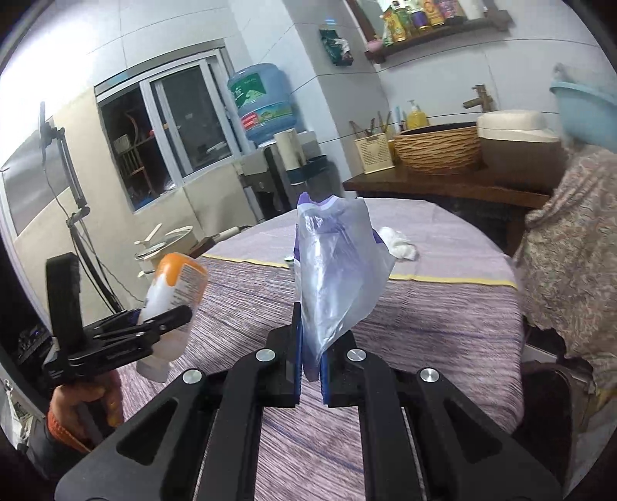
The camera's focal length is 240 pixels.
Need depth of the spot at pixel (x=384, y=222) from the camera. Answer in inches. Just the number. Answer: 18.9
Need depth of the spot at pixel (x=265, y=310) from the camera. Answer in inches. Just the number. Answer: 14.2
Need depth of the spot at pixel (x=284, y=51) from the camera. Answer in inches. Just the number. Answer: 32.6
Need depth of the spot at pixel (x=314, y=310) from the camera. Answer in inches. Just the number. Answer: 3.5
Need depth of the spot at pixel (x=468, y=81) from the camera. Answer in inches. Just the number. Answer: 24.4
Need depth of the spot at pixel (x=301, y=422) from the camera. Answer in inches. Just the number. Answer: 7.1
